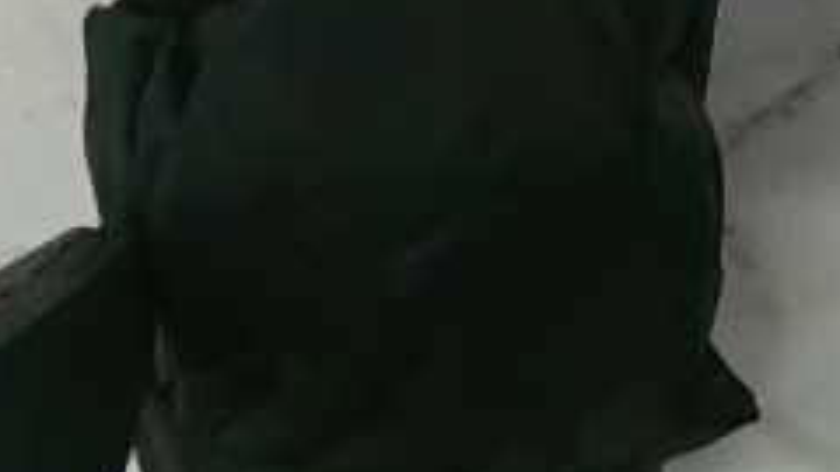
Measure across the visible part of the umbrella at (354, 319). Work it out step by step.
Physical size ≈ 5.9 cm
Edge pixels: (162, 322), (712, 316)
Apparent size = √((712 - 162)² + (322 - 316)²) = 550 px
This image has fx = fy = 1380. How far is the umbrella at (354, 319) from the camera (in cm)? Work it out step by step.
Distance from the camera = focal length × physical size / apparent size = 1380 × 5.9 / 550 = 14.8 cm
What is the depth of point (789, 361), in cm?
20.1
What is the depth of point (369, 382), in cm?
14.7
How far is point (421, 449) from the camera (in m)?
0.15
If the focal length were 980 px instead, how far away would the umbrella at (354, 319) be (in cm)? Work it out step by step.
Distance from the camera = focal length × physical size / apparent size = 980 × 5.9 / 550 = 10.5 cm
